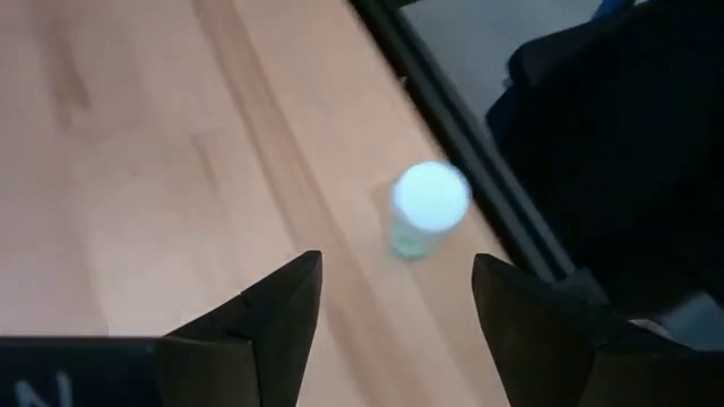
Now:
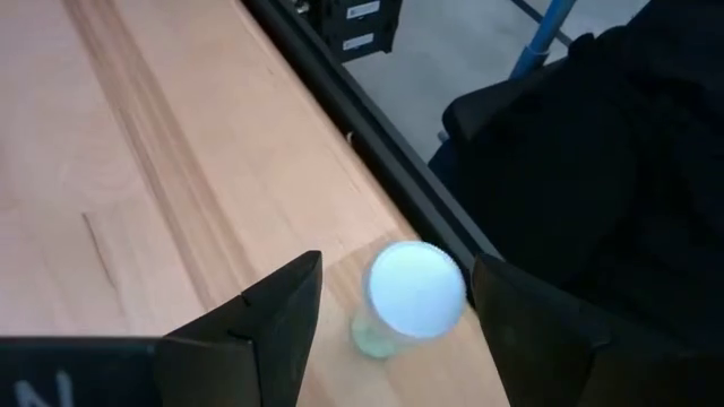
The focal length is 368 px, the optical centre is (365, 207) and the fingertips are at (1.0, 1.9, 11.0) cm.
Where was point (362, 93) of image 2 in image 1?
[417, 40]
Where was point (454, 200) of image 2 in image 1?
[498, 155]
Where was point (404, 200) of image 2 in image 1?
[446, 141]
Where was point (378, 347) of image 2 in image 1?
[408, 249]
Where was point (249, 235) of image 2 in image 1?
[314, 157]
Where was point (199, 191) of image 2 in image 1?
[277, 120]
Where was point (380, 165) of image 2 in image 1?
[428, 108]
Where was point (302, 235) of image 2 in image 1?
[355, 160]
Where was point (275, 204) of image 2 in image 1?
[335, 133]
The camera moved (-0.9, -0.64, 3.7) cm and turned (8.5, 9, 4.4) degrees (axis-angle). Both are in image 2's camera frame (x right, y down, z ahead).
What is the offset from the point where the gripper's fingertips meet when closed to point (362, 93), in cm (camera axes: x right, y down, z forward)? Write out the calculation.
Match in image 1: (417, 40)
Lens distortion: small, but the shift is too small to rely on once the turn is undone
Estimated depth ≈ 21.7 cm
Right of the camera = (x - centre x) × depth / focal length = (362 - 365) × 21.7 / 368 = -0.2 cm
Down from the camera = (y - centre y) × depth / focal length = (93 - 207) × 21.7 / 368 = -6.7 cm
Offset = (right, down, depth) - fingertips = (-0.2, -6.7, 21.7) - (1.0, 1.9, 11.0) = (-1.2, -8.6, 10.7) cm
Is that point where the fingertips would close? no
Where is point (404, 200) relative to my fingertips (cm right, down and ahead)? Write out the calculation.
Match in image 1: (446, 141)
Lens distortion: small
With the camera's turn undone = (446, 141) rotated by (-8.5, -9, -4.4) degrees = (383, 194)
Disparity in x = 383 - 404 = -21 px
Pixels from centre = 383 - 365 = 18 px
Depth = (focal length × move right - pixels from centre × move ahead) / disparity = (368 × (-0.9) - 18 × 3.7) / (-21) = (-331.2 - 66.6) / (-21) = -397.8 / (-21) = 18.9 cm
Right of the camera = (x - centre x) × depth / focal length = (404 - 365) × 18.9 / 368 = 2.0 cm
Down from the camera = (y - centre y) × depth / focal length = (200 - 207) × 18.9 / 368 = -0.4 cm
Offset = (right, down, depth) - fingertips = (2.0, -0.4, 18.9) - (1.0, 1.9, 11.0) = (1.0, -2.3, 7.9) cm
Is that point where the fingertips would close? no
